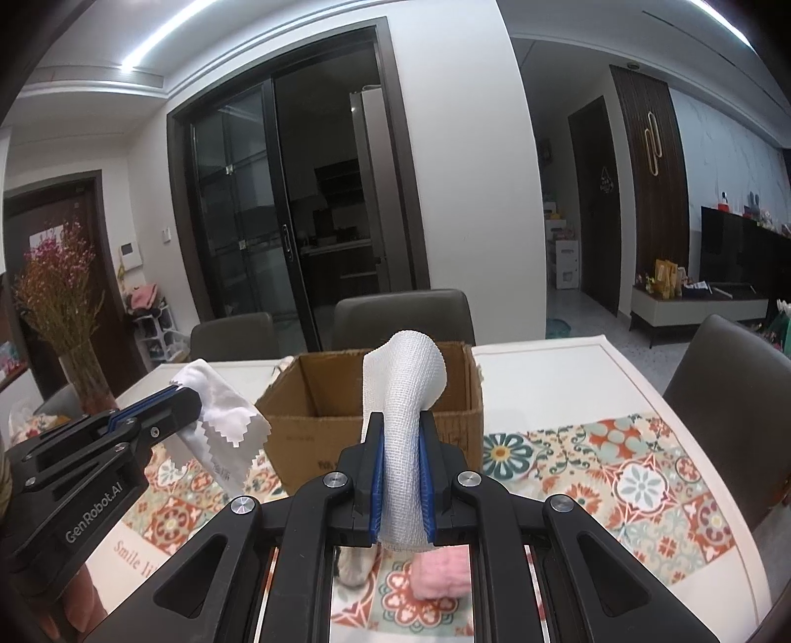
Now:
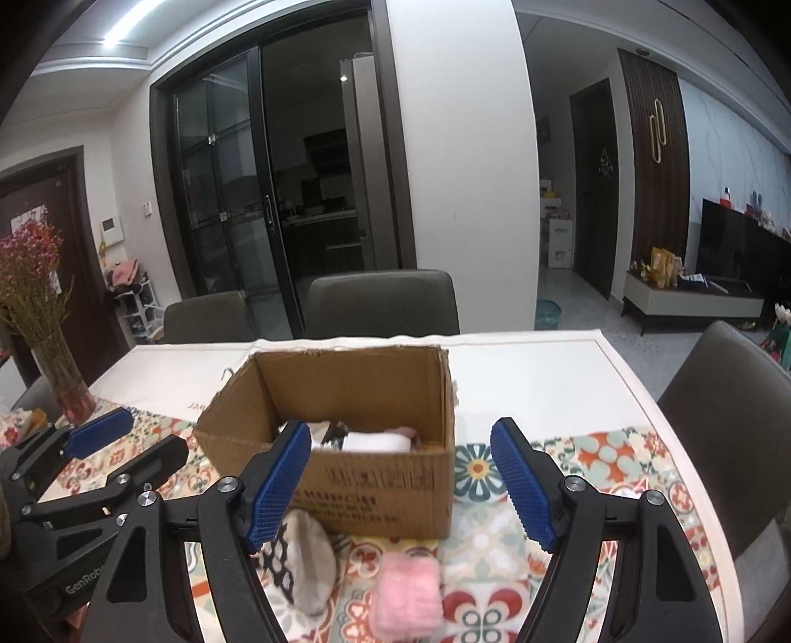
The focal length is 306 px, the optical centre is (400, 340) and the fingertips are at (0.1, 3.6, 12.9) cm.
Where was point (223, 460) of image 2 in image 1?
[278, 438]
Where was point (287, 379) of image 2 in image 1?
[328, 378]
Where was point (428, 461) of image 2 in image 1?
[464, 420]
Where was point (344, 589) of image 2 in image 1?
[385, 562]
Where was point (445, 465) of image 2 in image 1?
[477, 424]
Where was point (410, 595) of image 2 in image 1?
[450, 552]
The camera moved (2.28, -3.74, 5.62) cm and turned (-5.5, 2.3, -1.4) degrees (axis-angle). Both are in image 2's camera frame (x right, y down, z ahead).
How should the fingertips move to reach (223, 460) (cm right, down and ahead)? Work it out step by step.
In image 1: (278, 438)
Lens distortion: too large to triangulate
Estimated depth ≈ 23.0 cm
Right of the camera ≈ -16.2 cm
Down from the camera ≈ 10.9 cm
Offset = (right, down, depth) − fingertips = (-16.2, 10.9, 23.0) − (0.1, 3.6, 12.9) = (-16.3, 7.3, 10.1) cm
Between the fingers? no
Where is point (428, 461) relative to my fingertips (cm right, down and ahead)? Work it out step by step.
In image 1: (464, 420)
Lens distortion: small
Without the rotation = (464, 420) rotated by (5.5, -2.3, 1.4) degrees = (449, 390)
Disparity in y = 390 − 461 = -71 px
Pixels from centre = 390 − 340 = 50 px
Depth = (focal length × move down − pixels from centre × move ahead) / disparity = (306 × (-3.74) − 50 × 5.62) / (-71) = (-1144.44 − 281) / (-71) = -1425.44 / (-71) = 20.1 cm
Right of the camera ≈ 1.9 cm
Down from the camera ≈ 8.4 cm
Offset = (right, down, depth) − fingertips = (1.9, 8.4, 20.1) − (0.1, 3.6, 12.9) = (1.8, 4.8, 7.2) cm
Between the fingers? no
